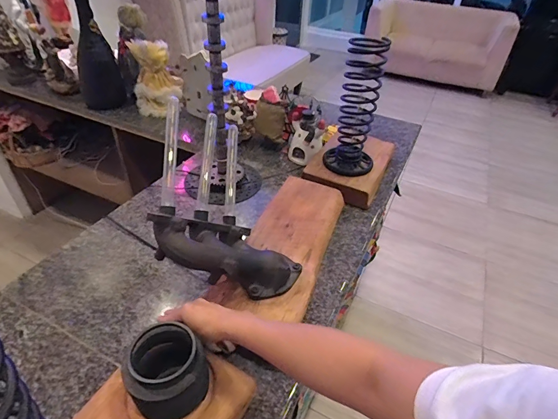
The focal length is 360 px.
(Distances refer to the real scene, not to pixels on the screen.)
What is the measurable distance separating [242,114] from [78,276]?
0.690 meters

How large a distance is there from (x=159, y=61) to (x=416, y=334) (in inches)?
65.00

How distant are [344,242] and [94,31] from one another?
3.818ft

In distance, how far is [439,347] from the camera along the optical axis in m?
1.672

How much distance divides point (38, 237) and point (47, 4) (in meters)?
1.295

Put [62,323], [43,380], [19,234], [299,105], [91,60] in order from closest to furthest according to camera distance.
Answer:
[43,380]
[62,323]
[299,105]
[91,60]
[19,234]

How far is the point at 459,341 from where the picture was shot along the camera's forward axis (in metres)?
1.712

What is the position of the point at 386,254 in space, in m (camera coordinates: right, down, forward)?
(0.660, 0.274, 2.180)

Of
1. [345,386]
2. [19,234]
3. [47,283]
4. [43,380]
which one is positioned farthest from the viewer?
[19,234]

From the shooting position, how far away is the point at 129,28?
53.23 inches

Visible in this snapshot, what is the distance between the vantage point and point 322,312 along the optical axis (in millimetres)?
698

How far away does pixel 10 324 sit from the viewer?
2.106 ft

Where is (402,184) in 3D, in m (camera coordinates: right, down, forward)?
(0.971, -0.196, 2.797)

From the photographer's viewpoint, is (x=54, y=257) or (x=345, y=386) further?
(x=54, y=257)

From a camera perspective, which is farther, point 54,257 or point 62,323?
point 54,257

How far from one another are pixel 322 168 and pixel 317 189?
0.368 feet

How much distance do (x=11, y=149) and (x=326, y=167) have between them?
1.730 meters

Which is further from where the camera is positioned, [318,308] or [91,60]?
[91,60]

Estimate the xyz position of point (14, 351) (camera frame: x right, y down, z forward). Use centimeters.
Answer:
(-44.6, 24.0, 60.1)

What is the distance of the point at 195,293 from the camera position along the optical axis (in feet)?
2.365

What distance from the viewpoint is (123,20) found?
1333 millimetres

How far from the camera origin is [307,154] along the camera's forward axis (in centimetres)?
111.4

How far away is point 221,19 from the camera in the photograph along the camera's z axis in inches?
30.17
